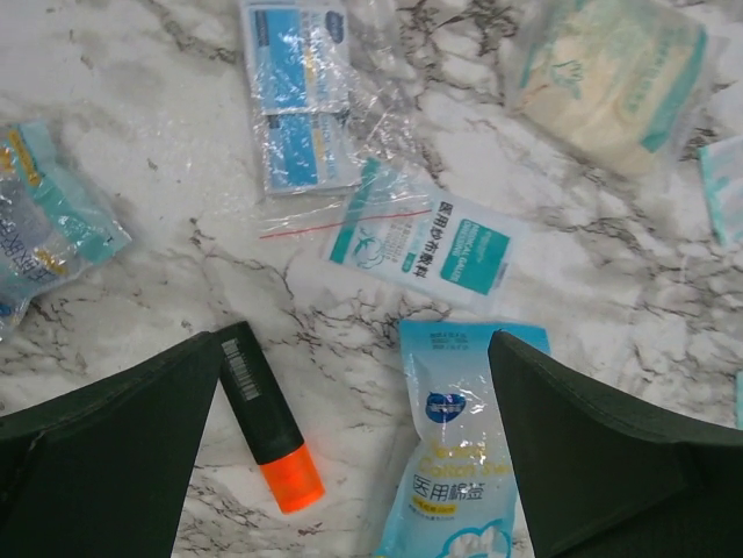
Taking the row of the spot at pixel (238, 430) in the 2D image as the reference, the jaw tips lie above it.
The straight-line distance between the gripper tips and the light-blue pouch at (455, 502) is 14.8 centimeters.
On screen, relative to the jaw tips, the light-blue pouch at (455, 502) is lower.
